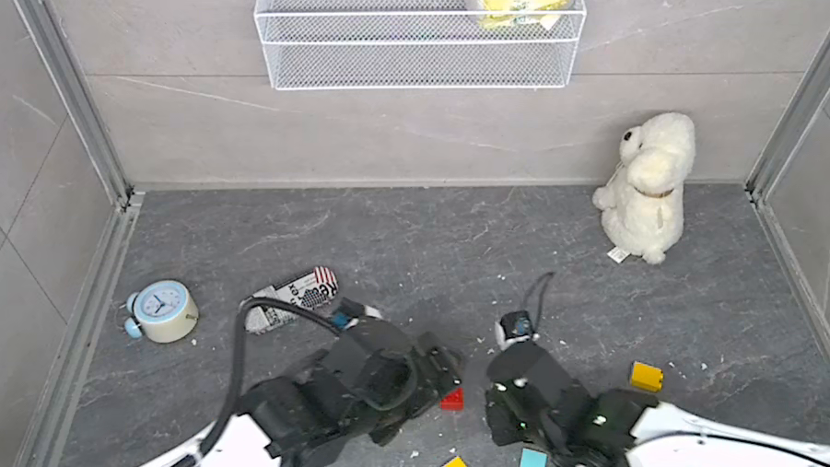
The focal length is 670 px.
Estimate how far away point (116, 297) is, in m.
1.087
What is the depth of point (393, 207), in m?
1.206
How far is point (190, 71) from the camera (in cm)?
108.1
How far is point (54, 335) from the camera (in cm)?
107.9
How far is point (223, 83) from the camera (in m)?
1.099
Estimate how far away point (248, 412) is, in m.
0.555
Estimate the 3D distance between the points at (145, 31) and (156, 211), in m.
0.318
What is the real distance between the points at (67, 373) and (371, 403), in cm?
64.8
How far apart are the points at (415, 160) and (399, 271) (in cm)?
23.1
